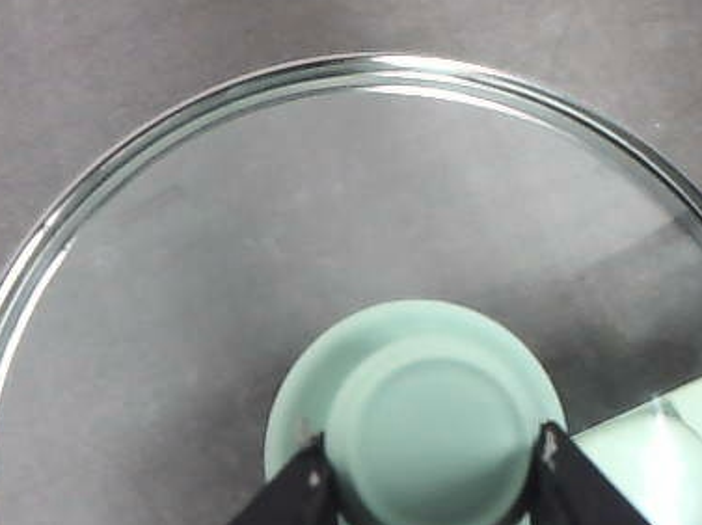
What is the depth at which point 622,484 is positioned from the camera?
30.3 cm

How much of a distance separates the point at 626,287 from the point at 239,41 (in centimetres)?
24.4

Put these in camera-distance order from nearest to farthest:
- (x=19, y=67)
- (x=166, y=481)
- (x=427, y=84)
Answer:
(x=427, y=84)
(x=166, y=481)
(x=19, y=67)

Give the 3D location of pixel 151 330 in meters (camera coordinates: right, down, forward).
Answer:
(-0.096, 0.033, 0.422)

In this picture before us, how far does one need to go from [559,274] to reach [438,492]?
0.325 meters

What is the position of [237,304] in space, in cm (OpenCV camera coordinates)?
(-5.6, 2.1, 42.7)

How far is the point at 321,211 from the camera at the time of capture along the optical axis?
1.434 ft

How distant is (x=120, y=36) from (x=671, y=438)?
345mm

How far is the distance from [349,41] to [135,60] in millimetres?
114

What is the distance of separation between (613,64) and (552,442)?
0.386 m

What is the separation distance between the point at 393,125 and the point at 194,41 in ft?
0.387

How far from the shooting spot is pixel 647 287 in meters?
0.417

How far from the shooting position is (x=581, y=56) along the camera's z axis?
1.494 feet

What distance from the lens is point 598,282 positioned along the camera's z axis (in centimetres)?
41.9

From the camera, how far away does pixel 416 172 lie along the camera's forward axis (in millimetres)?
439

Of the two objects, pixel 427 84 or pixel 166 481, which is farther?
pixel 166 481

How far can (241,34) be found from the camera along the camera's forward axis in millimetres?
466

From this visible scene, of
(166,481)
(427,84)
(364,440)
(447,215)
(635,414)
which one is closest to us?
(364,440)

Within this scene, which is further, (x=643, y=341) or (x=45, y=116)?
(x=45, y=116)

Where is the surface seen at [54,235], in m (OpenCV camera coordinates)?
(-0.055, -0.005, 0.164)

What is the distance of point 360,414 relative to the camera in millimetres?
115

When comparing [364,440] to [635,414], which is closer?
[364,440]

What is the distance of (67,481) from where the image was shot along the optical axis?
402 millimetres
